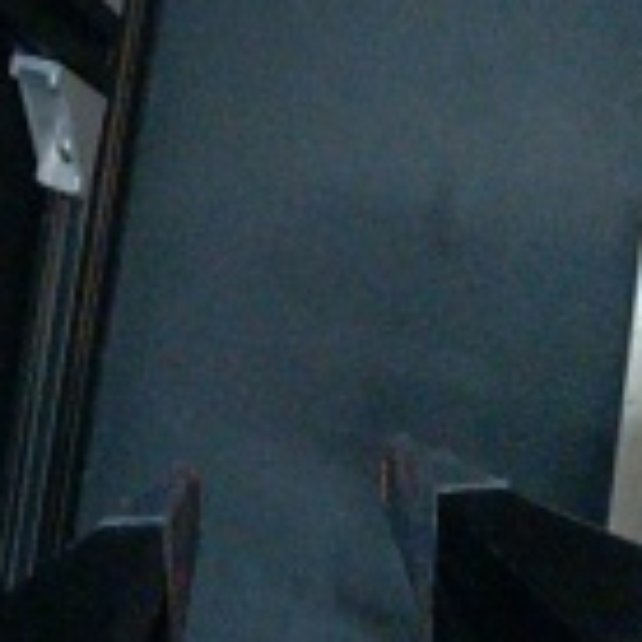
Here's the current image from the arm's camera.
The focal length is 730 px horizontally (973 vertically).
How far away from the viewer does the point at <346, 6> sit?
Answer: Estimated at 9.5 inches.
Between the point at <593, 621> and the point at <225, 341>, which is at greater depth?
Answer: The point at <225, 341> lies farther out.
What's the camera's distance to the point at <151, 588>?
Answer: The camera is 4.1 inches from the point at <151, 588>.
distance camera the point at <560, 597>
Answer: Somewhere near 3.3 inches.
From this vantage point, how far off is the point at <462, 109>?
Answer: Somewhere near 9.0 inches.
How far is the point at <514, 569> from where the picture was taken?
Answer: The depth is 3.6 inches.
